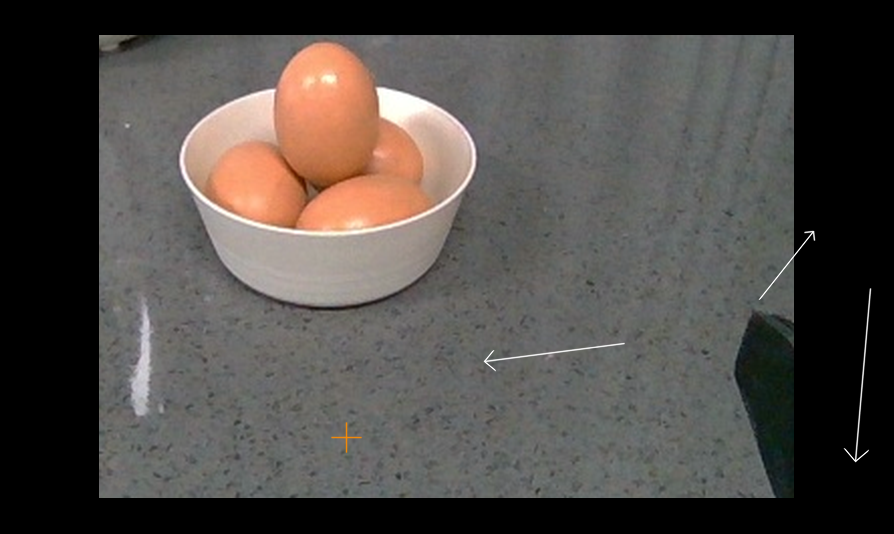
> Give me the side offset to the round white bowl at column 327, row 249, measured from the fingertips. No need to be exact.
1 centimeter to the left
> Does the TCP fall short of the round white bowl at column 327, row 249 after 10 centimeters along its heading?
yep
